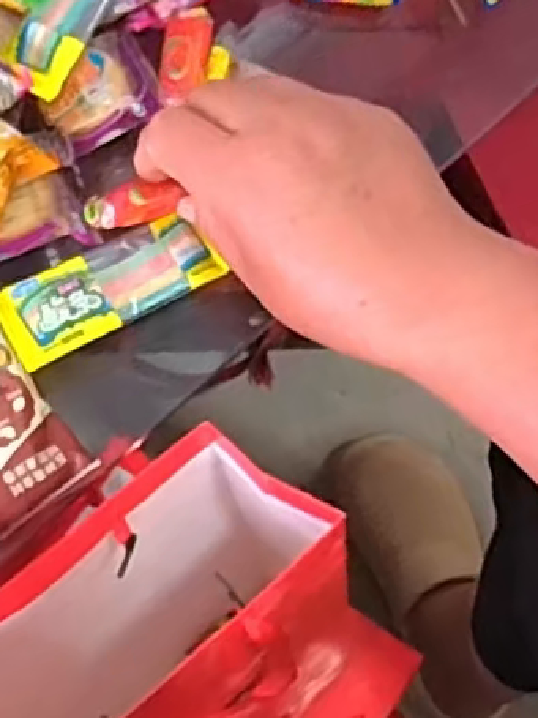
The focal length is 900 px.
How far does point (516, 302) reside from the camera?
12.33 inches

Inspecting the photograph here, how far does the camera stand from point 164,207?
37.9 centimetres

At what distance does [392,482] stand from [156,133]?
49.2cm

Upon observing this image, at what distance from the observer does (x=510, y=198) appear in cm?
85.0

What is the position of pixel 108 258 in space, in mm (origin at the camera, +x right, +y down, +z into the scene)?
(-70, -43, 385)

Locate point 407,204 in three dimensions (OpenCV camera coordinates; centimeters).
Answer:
(4.8, -5.4, 32.6)

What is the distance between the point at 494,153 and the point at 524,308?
22.34 inches

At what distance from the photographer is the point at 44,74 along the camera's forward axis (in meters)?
0.352

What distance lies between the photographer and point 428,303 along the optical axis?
31.5 centimetres

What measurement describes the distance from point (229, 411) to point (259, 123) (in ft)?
1.875

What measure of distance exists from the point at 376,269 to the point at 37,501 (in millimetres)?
157

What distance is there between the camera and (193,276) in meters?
0.380

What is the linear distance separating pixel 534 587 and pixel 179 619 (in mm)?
183

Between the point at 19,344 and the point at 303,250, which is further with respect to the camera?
the point at 19,344

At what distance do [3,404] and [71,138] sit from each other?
0.384ft

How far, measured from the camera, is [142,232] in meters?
0.390

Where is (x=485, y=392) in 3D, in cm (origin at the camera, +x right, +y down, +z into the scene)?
(7.4, 1.2, 31.9)

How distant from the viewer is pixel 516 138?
84.7 cm

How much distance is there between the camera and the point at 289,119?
0.329 m

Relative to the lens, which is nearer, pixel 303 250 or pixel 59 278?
pixel 303 250
